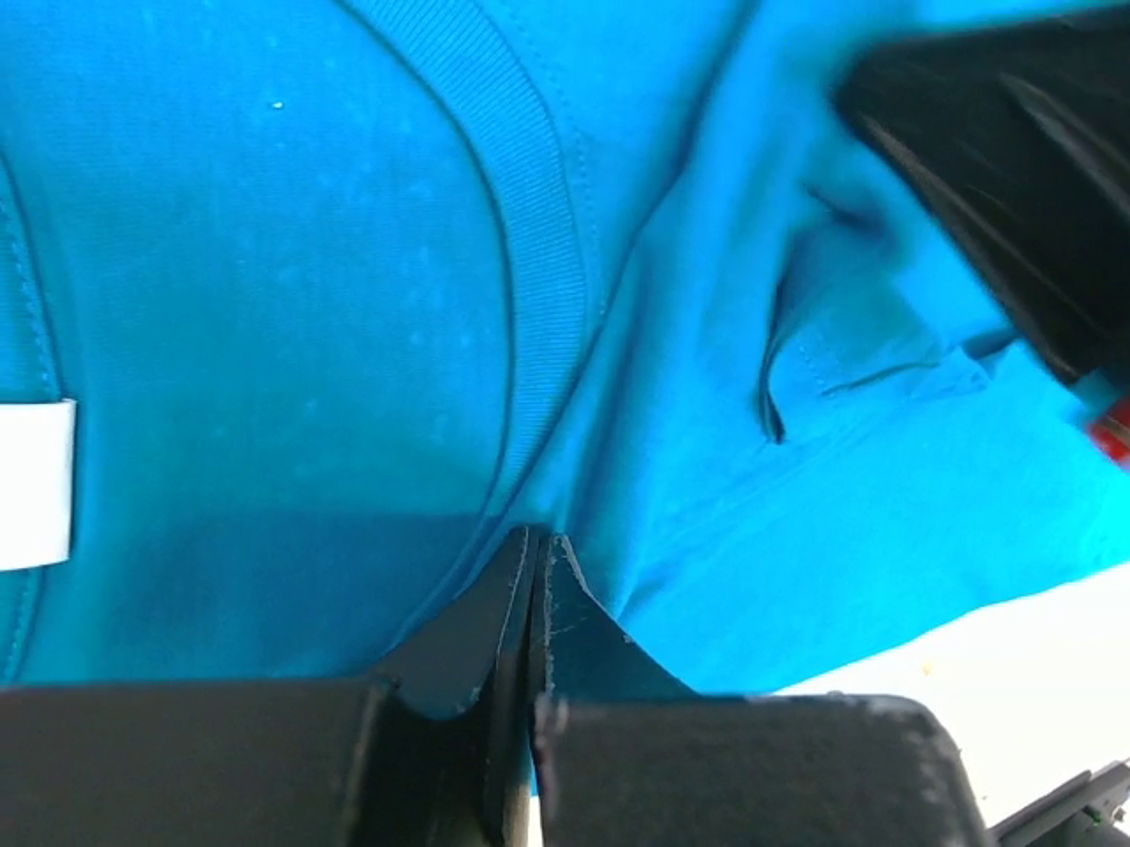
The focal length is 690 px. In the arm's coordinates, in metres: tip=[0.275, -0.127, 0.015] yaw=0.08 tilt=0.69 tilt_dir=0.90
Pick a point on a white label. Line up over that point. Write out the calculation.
White label: pixel (37, 431)
Going straight down, the gripper lands at: (525, 530)
Gap right in the picture ≈ -0.080 m
Gap up in the picture ≈ 0.039 m
Picture right, in the arm's axes = (cos(yaw), sin(yaw)) = (cos(0.08), sin(0.08)) = (0.997, 0.080)
Picture up, in the arm's axes = (-sin(yaw), cos(yaw)) = (-0.080, 0.997)
Move = gap right * picture right + gap up * picture up = -0.080 * (0.997, 0.080) + 0.039 * (-0.080, 0.997) = (-0.083, 0.032) m
New position = tip + move = (0.275, -0.127) + (-0.083, 0.032) = (0.192, -0.095) m
Distance to move = sqrt((-0.083)^2 + 0.032^2) = 0.089 m
Lined up to begin with (within 0.02 m)? 0.089 >= 0.02, so no
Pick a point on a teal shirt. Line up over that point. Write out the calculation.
Teal shirt: pixel (410, 277)
Going straight down, the gripper lands at: (525, 530)
Gap right in the picture ≈ -0.022 m
Gap up in the picture ≈ 0.057 m
Picture right, in the arm's axes = (cos(yaw), sin(yaw)) = (cos(0.08), sin(0.08)) = (0.997, 0.080)
Picture up, in the arm's axes = (-sin(yaw), cos(yaw)) = (-0.080, 0.997)
Move = gap right * picture right + gap up * picture up = -0.022 * (0.997, 0.080) + 0.057 * (-0.080, 0.997) = (-0.026, 0.055) m
New position = tip + move = (0.275, -0.127) + (-0.026, 0.055) = (0.249, -0.072) m
Distance to move = sqrt((-0.026)^2 + 0.055^2) = 0.061 m
Lined up to begin with (within 0.02 m)? 0.061 >= 0.02, so no
